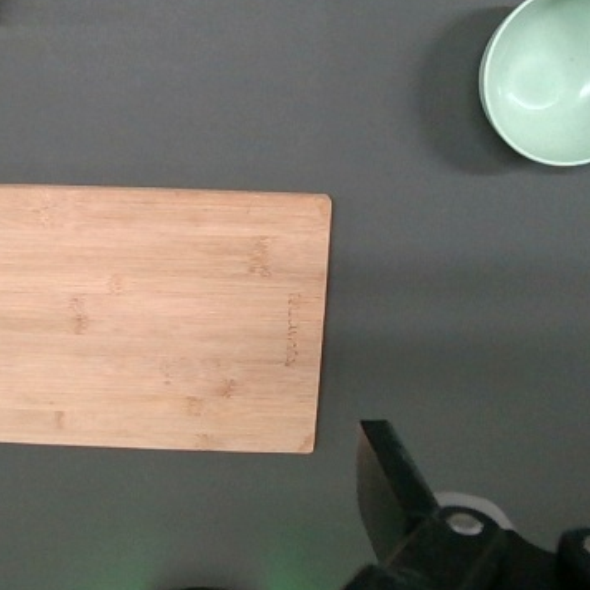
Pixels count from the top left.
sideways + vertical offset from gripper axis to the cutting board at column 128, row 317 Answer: left by 6.3 centimeters, then down by 5.6 centimeters
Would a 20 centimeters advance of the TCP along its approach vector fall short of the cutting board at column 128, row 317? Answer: yes
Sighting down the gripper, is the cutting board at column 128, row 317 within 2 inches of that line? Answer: no
